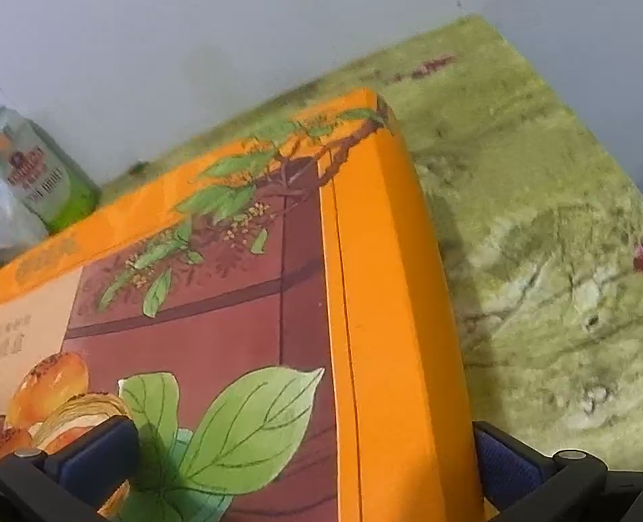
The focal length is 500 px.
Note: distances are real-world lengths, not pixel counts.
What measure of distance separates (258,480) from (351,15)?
43.9 cm

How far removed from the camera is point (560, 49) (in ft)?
1.526

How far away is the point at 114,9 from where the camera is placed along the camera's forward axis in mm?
413

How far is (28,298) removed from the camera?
0.699ft

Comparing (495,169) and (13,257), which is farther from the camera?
(13,257)

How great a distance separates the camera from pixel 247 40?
45.5 cm

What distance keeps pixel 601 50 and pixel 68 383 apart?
571 millimetres

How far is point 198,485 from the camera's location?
0.385 feet

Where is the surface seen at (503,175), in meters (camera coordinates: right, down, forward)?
(0.110, -0.053, 0.291)

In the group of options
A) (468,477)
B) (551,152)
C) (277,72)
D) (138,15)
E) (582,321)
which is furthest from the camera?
(277,72)

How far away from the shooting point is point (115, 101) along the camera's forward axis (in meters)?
0.483

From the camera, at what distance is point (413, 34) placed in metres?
0.458

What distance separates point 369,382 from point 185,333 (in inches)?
2.56

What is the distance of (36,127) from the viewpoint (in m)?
0.489

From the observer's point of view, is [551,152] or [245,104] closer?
[551,152]

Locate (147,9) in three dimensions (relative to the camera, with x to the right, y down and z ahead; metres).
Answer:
(-0.161, -0.242, 0.419)

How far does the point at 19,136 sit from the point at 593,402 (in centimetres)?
53.6

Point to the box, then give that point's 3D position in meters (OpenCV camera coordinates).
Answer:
(230, 300), at (-0.028, 0.012, 0.153)
